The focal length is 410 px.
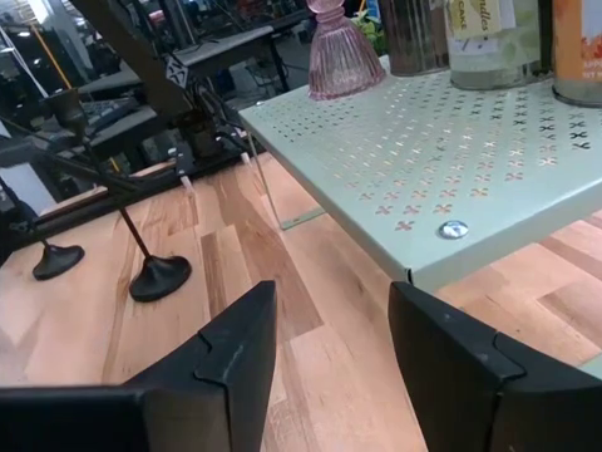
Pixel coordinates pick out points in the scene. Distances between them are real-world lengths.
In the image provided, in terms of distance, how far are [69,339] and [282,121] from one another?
30.1cm

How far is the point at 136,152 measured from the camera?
3.382 feet

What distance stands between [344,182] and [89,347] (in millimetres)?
316

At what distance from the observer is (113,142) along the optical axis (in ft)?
3.24

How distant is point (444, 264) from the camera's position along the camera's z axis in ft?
0.43

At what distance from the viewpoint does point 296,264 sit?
394mm

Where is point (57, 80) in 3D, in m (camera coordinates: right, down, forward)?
(-1.926, -1.143, 3.185)

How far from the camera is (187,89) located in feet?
2.06

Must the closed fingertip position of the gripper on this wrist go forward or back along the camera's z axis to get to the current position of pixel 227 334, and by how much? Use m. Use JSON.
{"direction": "back", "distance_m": 0.036}

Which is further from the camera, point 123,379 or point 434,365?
point 123,379

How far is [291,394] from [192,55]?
3.759ft

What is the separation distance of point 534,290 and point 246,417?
0.27m

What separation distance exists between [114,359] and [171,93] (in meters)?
0.40

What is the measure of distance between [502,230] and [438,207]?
0.03 m

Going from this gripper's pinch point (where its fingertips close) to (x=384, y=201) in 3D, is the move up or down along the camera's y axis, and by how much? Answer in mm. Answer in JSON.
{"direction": "up", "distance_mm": 29}

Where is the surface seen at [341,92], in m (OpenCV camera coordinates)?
(0.033, -0.109, 0.331)

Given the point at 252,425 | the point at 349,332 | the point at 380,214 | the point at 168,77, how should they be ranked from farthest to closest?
1. the point at 168,77
2. the point at 349,332
3. the point at 380,214
4. the point at 252,425

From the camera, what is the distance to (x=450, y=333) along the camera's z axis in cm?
7.4

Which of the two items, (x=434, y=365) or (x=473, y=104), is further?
(x=473, y=104)

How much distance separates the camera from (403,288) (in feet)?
0.33

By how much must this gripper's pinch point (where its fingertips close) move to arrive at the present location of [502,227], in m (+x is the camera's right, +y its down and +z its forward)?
(0.056, -0.018, 0.025)

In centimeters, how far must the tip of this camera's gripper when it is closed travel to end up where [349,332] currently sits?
20.2

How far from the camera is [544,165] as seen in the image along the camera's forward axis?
0.16 m

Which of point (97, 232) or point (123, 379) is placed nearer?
point (123, 379)

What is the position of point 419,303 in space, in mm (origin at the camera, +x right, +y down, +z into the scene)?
(26, 17, 89)

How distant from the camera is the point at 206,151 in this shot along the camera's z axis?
0.69 metres

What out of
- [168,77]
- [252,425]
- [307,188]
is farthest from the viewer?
[168,77]
